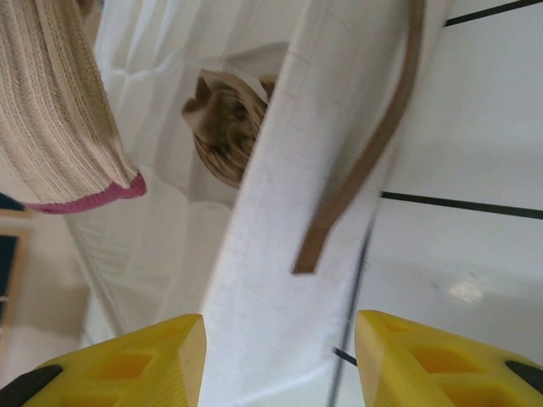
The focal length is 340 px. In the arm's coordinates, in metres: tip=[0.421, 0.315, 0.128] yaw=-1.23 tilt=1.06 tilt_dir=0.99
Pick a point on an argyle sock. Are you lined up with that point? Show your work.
Argyle sock: at (224, 128)
Going straight down, the gripper lands at: (443, 319)
Error right in the image ≈ -0.057 m
Error up in the image ≈ 0.097 m
Image right, in the arm's axes = (cos(yaw), sin(yaw)) = (cos(-1.23), sin(-1.23)) = (0.334, -0.942)
Image up, in the arm's axes = (-sin(yaw), cos(yaw)) = (0.942, 0.334)
Move = error right × image right + error up × image up = -0.057 × (0.334, -0.942) + 0.097 × (0.942, 0.334) = (0.072, 0.086) m
New position = tip + move = (0.421, 0.315) + (0.072, 0.086) = (0.493, 0.401) m
Distance to move = √(0.072² + 0.086²) = 0.112 m
Lined up (within 0.02 m)? 0.112 ≥ 0.02, so no
